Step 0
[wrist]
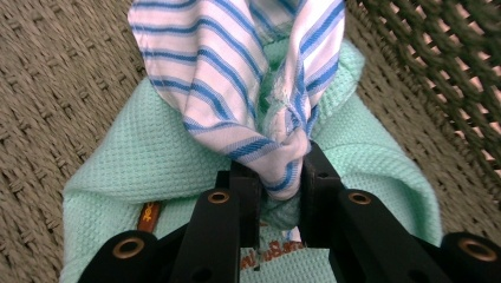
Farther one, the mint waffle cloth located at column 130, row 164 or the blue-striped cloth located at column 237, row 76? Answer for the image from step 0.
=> The mint waffle cloth
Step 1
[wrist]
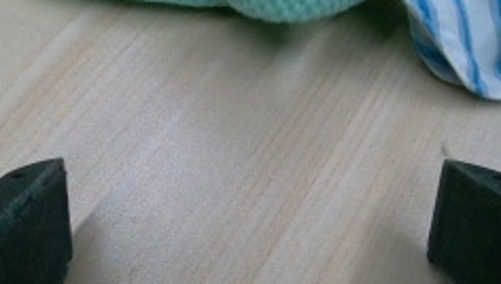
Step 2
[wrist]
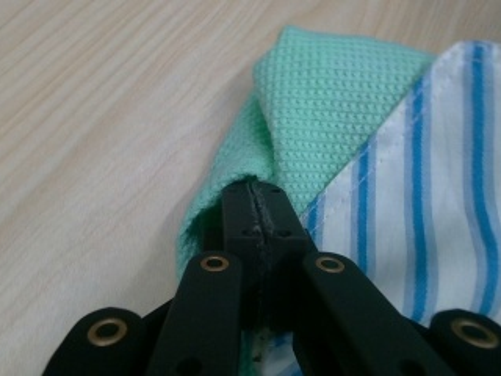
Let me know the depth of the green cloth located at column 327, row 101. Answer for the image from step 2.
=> ~104 mm
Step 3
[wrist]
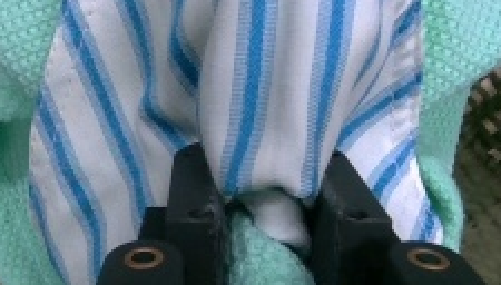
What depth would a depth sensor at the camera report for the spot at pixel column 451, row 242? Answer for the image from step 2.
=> ~104 mm
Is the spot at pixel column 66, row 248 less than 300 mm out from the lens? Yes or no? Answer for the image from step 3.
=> Yes
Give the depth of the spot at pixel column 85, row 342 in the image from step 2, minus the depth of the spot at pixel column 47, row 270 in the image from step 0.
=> -67 mm
